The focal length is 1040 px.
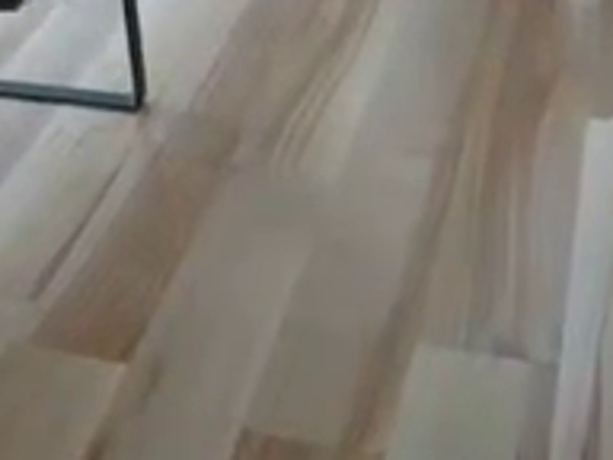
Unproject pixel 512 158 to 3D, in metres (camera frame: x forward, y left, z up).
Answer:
(0.430, -0.077, 0.027)

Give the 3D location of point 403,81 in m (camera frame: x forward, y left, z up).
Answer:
(0.480, -0.040, 0.064)

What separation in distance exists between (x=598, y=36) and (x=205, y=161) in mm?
190

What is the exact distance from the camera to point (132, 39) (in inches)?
17.95

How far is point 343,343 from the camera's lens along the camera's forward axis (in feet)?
1.142

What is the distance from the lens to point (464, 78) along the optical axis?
48.1 centimetres

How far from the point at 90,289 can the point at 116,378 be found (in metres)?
0.049

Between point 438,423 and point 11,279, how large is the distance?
0.540 ft

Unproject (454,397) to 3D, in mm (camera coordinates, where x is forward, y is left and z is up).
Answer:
(328, -44, -52)

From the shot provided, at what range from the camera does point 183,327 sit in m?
0.355

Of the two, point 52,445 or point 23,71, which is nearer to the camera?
point 52,445

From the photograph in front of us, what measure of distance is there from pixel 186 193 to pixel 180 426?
124 millimetres

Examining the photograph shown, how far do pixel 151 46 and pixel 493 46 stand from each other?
159 mm

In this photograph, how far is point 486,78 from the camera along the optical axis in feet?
1.574

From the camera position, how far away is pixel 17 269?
38.2 cm

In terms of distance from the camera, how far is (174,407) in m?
0.326

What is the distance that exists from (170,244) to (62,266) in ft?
0.138

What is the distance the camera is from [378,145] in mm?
439

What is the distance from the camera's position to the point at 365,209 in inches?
15.98
